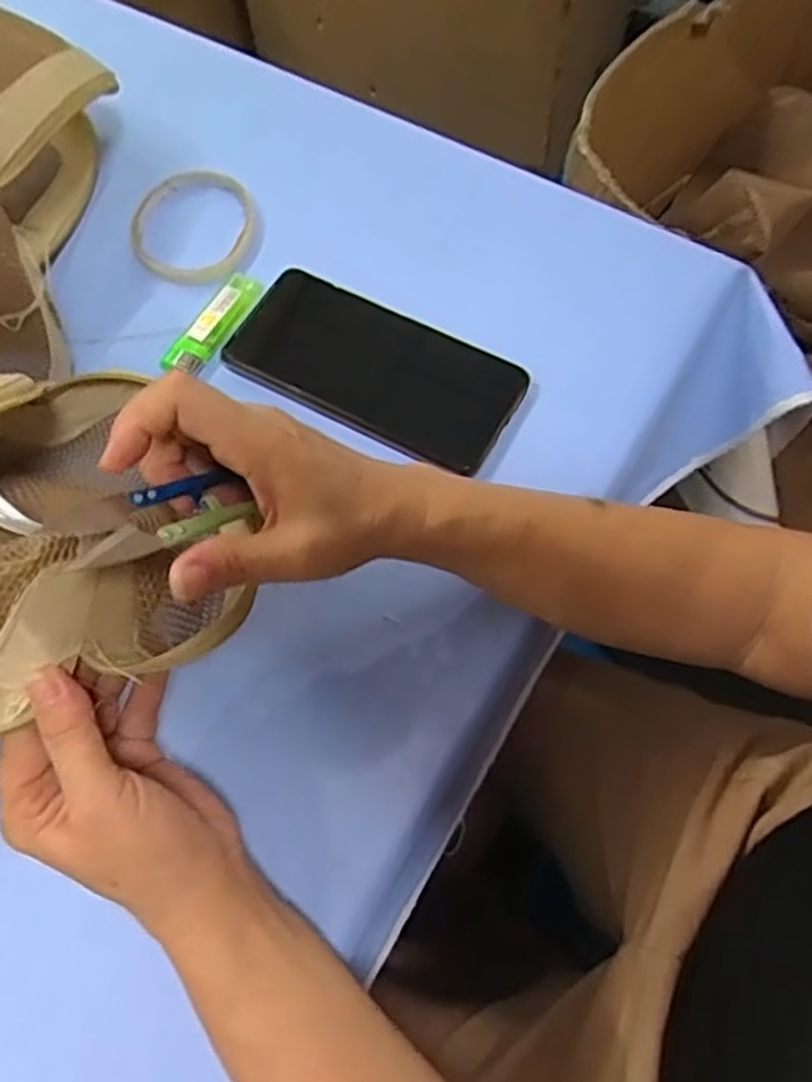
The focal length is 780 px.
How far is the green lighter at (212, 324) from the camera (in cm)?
47.4
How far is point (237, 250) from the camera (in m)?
0.496
